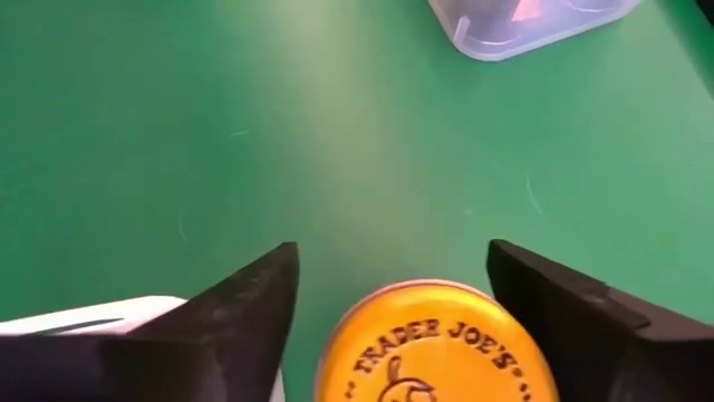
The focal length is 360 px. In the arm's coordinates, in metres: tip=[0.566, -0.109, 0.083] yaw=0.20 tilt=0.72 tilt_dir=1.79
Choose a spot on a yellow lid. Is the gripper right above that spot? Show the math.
Yellow lid: at (430, 345)
Going straight down, the gripper lands at: (379, 288)
Gap right in the picture ≈ 0.005 m
Gap up in the picture ≈ -0.022 m
Picture right, in the arm's axes = (cos(yaw), sin(yaw)) = (cos(0.20), sin(0.20)) = (0.980, 0.199)
Picture up, in the arm's axes = (-sin(yaw), cos(yaw)) = (-0.199, 0.980)
Move = gap right × picture right + gap up × picture up = 0.005 × (0.980, 0.199) + (-0.022) × (-0.199, 0.980) = (0.009, -0.021) m
New position = tip + move = (0.566, -0.109) + (0.009, -0.021) = (0.575, -0.130) m
Distance to move = √(0.009² + (-0.021)²) = 0.023 m
Lined up (within 0.02 m)? 0.023 ≥ 0.02, so no
